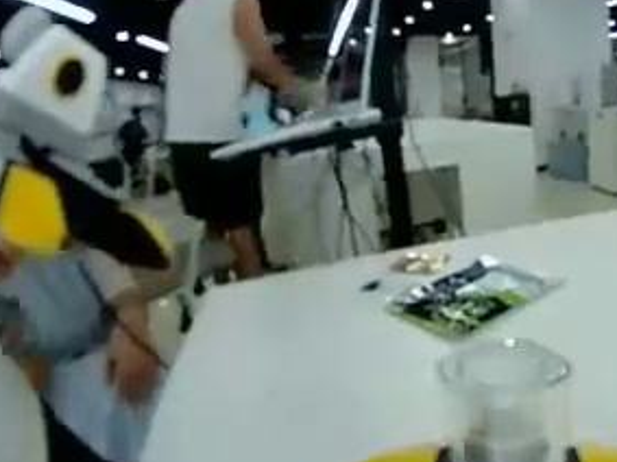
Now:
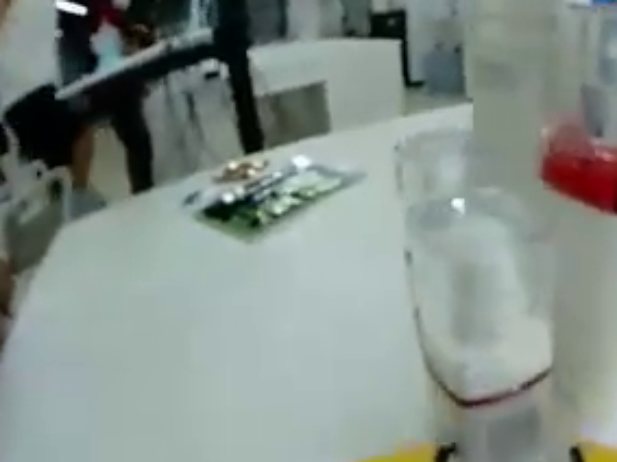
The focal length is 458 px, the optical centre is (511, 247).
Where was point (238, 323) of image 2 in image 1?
hidden
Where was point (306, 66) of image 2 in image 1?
[439, 147]
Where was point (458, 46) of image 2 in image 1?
[581, 135]
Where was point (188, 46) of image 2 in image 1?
[357, 126]
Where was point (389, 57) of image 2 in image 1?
[522, 145]
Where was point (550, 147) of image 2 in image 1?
out of view
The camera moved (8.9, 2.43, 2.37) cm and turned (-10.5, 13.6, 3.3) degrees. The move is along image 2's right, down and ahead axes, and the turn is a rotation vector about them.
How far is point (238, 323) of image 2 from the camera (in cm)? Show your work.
Same point in image 1: hidden, so can't triangulate
Estimated depth ≈ 25.4 cm
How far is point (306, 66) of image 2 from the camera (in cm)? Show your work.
Same point in image 1: (439, 147)
Lens distortion: too large to triangulate
Estimated depth ≈ 176.1 cm
